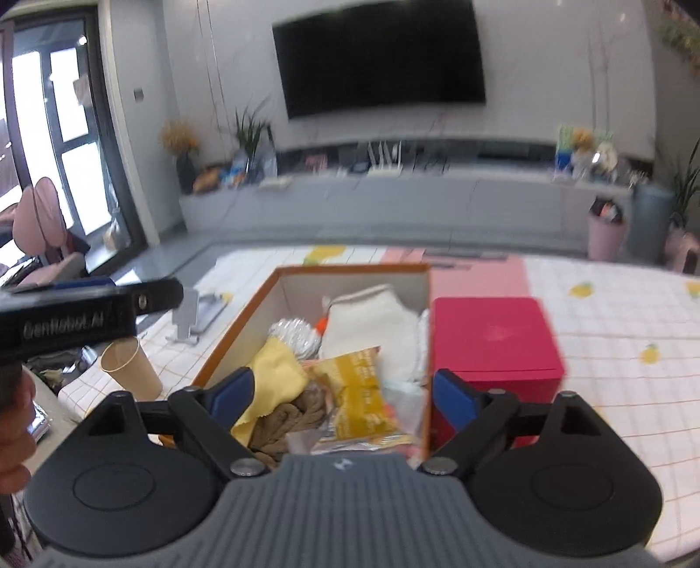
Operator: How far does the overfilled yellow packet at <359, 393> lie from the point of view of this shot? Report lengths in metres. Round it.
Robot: roughly 0.29 metres
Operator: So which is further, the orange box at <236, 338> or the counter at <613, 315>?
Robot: the counter
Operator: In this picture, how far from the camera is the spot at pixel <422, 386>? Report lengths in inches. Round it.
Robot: roughly 12 inches
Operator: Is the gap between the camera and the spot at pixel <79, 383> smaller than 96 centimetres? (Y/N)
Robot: Y
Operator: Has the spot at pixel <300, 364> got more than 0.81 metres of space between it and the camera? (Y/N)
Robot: N
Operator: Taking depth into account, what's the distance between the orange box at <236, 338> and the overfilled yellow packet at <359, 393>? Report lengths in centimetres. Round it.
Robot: roughly 15 centimetres
